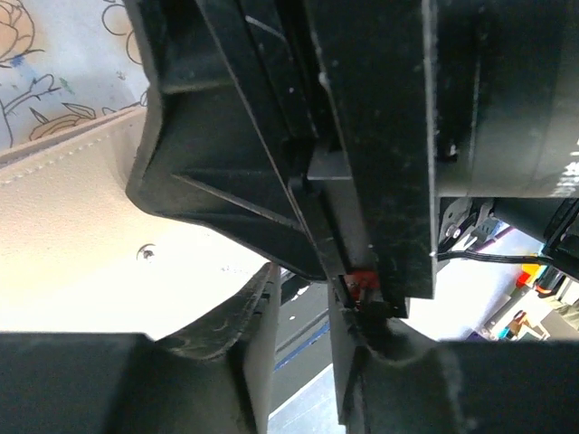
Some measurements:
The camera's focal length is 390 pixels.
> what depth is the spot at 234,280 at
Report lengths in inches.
I'd estimate 8.5 inches.
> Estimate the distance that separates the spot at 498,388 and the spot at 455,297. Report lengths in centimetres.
Best guess: 50.7 centimetres.
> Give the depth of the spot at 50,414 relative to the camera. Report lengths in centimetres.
Estimated at 3.1 centimetres.
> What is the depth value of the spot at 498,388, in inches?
1.2 inches from the camera.
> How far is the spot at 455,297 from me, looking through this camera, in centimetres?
Approximately 48.9 centimetres.
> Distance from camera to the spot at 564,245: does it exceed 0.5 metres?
no
